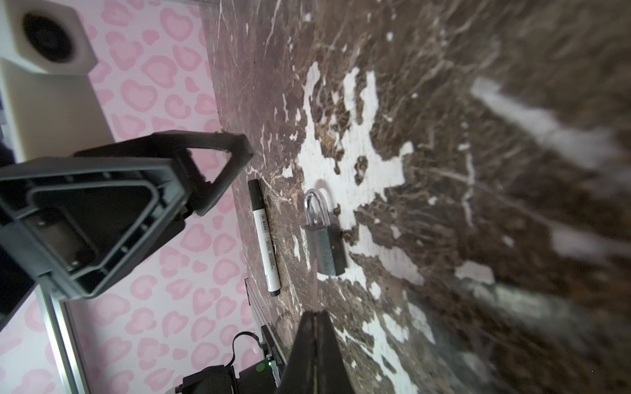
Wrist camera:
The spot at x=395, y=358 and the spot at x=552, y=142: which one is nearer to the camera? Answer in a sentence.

Comparing the spot at x=395, y=358 and the spot at x=552, y=142, the smaller distance from the camera belongs to the spot at x=552, y=142.

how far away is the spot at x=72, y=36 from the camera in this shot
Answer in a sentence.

The camera's distance to the spot at x=72, y=36 comes out to 12.6 centimetres.

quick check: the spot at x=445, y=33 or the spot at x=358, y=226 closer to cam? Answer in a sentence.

Of the spot at x=445, y=33 and the spot at x=358, y=226, the camera is closer to the spot at x=445, y=33.

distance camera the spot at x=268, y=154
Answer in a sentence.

Looking through the camera, the spot at x=268, y=154 is about 23.8 centimetres away.

